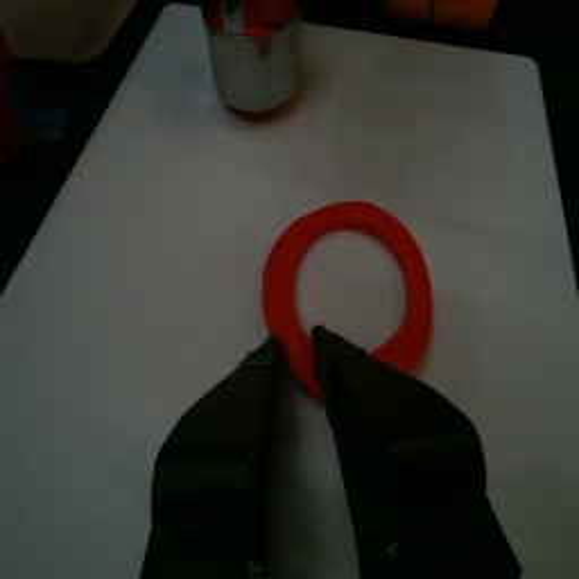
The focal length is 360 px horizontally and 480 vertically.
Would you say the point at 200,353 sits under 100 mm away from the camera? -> nope
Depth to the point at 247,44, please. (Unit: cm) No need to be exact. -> 17 cm
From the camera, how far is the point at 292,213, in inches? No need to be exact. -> 7 in
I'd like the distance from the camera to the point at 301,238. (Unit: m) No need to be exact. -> 0.16 m
